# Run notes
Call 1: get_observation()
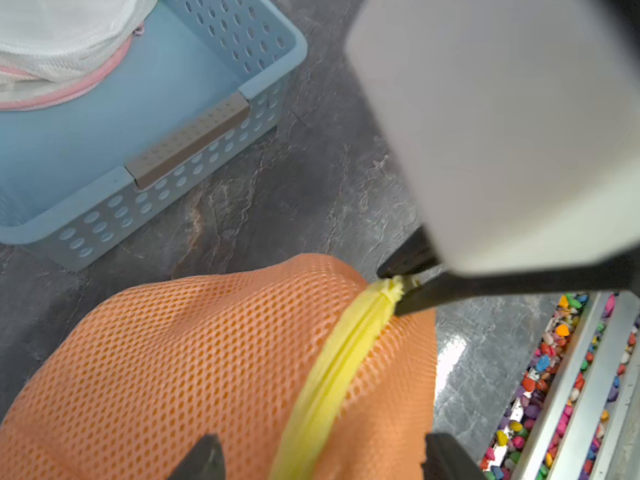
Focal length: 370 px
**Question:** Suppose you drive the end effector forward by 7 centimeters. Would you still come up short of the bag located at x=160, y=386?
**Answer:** no

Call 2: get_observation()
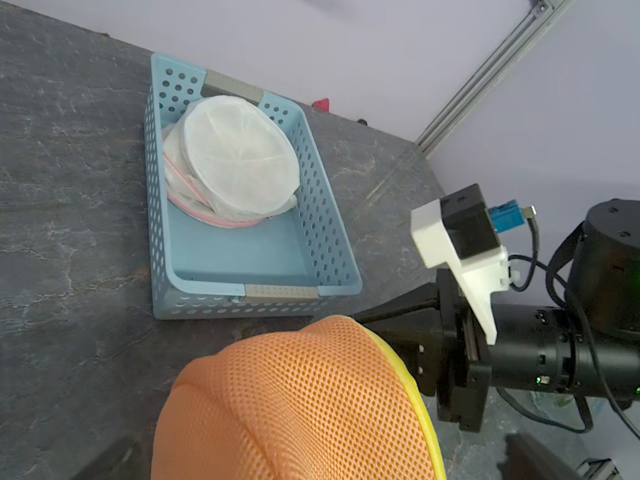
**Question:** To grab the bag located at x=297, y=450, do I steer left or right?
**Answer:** left

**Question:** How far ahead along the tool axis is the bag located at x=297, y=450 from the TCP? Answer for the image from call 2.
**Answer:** 5.0 centimeters

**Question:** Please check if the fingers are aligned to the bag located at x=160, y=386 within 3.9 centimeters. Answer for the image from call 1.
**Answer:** no

